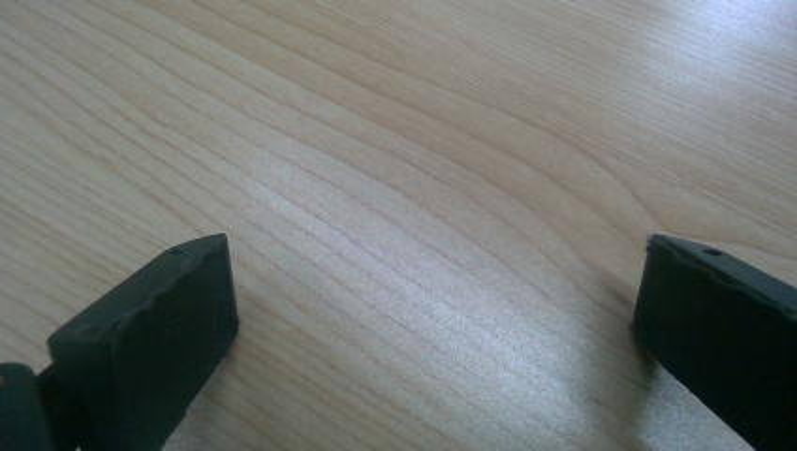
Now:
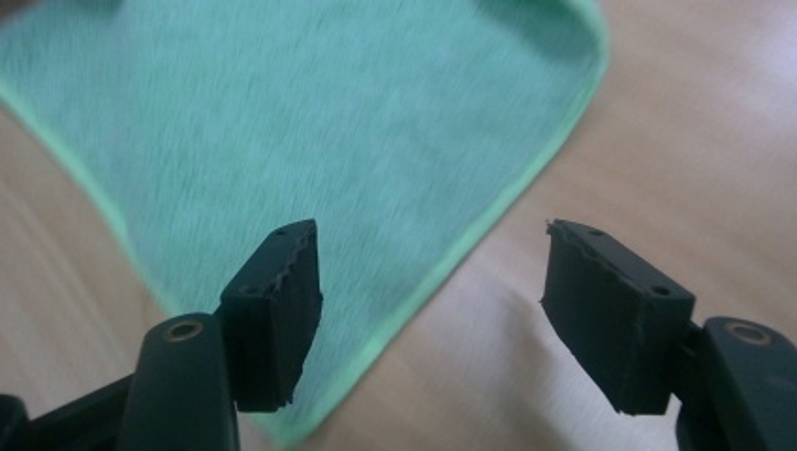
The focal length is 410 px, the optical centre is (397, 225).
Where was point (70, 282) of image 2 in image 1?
out of view
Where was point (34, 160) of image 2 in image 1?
out of view
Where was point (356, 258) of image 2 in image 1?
[130, 197]
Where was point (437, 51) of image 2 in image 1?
out of view
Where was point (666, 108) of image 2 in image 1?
[488, 22]
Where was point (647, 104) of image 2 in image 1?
[469, 20]
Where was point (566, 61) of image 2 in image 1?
out of view
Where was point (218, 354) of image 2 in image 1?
on the gripper
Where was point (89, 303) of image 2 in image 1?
out of view
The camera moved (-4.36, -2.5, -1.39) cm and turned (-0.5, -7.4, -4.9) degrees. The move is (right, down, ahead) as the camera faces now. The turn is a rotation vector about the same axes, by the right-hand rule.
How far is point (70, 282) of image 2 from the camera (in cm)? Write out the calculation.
Same point in image 1: out of view, so can't triangulate
Depth ≈ 13.8 cm
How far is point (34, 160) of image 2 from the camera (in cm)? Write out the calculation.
Same point in image 1: out of view, so can't triangulate
Depth ≈ 16.3 cm
